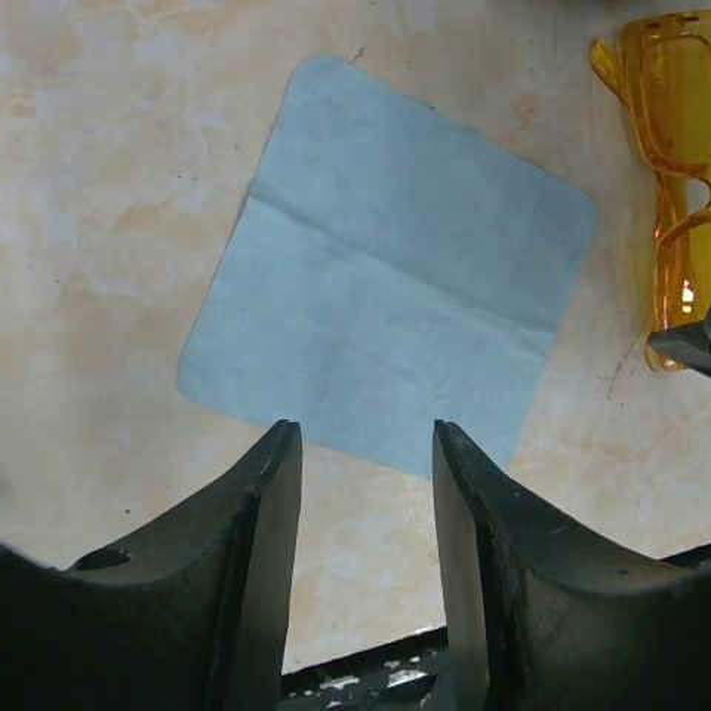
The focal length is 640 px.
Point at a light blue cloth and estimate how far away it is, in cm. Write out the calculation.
Location: (384, 310)
Edge pixels: (330, 448), (458, 124)
Size in the image = sqrt((458 - 330)**2 + (448 - 124)**2) = 348 px
Real size ~ 13.5 cm
Distance = focal length * real size / size in the image = 640 * 13.5 / 348 = 24.8 cm
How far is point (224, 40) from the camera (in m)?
0.220
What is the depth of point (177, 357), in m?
0.225
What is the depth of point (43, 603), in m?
0.037
